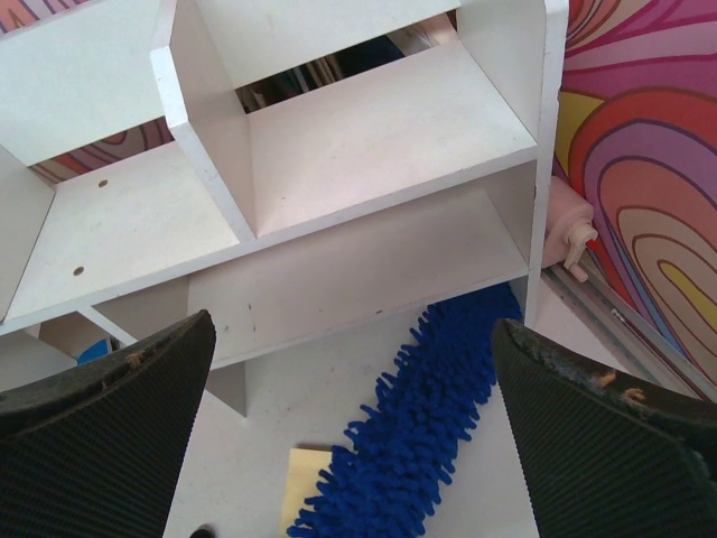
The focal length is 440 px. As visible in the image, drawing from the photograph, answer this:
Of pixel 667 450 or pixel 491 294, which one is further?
pixel 491 294

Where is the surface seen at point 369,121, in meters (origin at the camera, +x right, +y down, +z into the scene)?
(0.009, -0.110, 0.320)

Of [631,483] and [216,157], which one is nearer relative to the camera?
[631,483]

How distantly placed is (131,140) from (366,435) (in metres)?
0.591

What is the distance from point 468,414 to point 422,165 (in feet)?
0.782

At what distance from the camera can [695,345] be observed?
42.4 centimetres

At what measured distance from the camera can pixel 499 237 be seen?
0.391 meters

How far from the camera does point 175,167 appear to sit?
0.355 m

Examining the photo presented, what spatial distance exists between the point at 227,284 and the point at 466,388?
9.88 inches

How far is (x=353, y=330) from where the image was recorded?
519 millimetres

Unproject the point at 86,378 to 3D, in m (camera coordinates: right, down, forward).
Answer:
(-0.054, 0.021, 0.088)

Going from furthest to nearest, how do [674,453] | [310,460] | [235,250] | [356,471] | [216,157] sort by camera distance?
[310,460] > [356,471] > [235,250] > [216,157] > [674,453]

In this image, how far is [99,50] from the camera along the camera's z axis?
0.301 meters

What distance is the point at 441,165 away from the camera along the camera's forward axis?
0.275m

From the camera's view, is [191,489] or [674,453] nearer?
[674,453]

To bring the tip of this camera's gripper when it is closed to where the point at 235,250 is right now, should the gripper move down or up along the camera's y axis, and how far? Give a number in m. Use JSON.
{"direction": "up", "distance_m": 0.032}

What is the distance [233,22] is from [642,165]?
1.119 ft

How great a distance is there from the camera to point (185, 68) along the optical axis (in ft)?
0.766

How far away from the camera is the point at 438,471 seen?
14.57 inches

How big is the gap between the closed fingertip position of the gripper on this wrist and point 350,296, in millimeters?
245

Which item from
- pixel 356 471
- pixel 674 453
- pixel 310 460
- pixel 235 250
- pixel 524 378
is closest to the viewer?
pixel 674 453

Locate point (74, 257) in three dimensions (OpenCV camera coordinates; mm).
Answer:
(-207, -12, 322)

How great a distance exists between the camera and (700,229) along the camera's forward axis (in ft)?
1.129

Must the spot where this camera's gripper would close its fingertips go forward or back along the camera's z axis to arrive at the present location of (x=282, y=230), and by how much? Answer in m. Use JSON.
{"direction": "forward", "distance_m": 0.131}

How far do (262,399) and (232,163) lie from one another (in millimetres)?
306

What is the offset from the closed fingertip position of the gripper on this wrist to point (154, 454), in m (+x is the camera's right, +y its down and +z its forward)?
(-0.048, 0.027, -0.043)

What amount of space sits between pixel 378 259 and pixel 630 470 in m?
0.339
